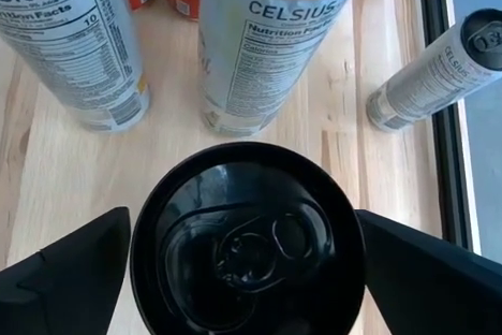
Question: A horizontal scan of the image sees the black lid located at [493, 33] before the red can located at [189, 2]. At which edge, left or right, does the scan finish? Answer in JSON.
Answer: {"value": "left"}

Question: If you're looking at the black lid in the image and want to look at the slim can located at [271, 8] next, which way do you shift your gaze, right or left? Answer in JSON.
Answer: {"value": "left"}

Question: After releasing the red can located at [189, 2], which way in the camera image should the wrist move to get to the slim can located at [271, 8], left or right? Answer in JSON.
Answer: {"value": "right"}

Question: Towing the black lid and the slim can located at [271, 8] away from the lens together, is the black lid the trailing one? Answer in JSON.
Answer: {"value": "no"}

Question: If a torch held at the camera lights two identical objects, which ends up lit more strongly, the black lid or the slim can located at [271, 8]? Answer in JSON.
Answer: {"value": "the slim can"}

